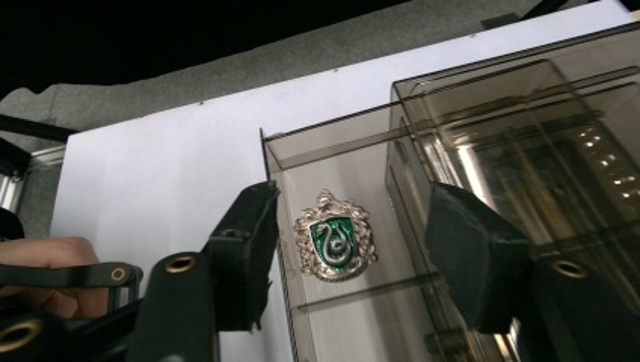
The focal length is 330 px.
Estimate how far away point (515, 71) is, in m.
0.15
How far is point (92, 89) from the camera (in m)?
1.22
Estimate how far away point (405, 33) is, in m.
1.08
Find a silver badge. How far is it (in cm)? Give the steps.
Position in the image: (334, 237)
Edges: (323, 190), (342, 280)
Size in the image = sqrt((342 - 323)^2 + (280 - 190)^2) = 92 px
Actual size ≈ 4.1 cm
Depth = focal length * actual size / size in the image = 330 * 4.1 / 92 = 14.7 cm
